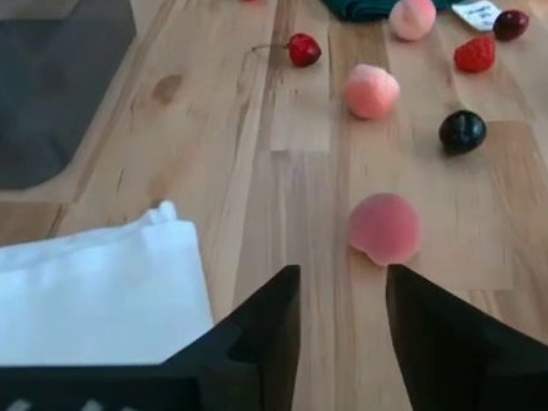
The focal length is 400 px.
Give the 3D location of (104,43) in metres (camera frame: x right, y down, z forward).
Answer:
(-0.109, -0.104, 0.270)

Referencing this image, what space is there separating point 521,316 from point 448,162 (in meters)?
0.094

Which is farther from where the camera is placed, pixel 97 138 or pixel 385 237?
pixel 97 138

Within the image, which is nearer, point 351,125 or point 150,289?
point 150,289

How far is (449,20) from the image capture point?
1.063 feet

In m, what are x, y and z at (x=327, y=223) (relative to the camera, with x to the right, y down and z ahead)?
(0.027, 0.009, 0.201)

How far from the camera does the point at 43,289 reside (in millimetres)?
172

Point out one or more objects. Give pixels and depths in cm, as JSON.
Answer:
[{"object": "pink fruit", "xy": [385, 227], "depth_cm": 17.0}]

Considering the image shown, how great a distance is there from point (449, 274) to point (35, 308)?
0.177 meters

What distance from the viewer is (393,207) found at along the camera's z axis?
0.172 meters

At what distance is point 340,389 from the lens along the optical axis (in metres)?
0.151

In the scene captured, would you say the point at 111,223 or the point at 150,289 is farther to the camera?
the point at 111,223

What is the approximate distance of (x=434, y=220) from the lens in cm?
19.8

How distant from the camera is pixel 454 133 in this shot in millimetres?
215

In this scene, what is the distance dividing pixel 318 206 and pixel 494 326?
145 millimetres

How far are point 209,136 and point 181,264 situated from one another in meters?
0.099

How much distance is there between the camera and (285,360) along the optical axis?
0.255ft

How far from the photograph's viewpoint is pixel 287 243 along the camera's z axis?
0.641 feet
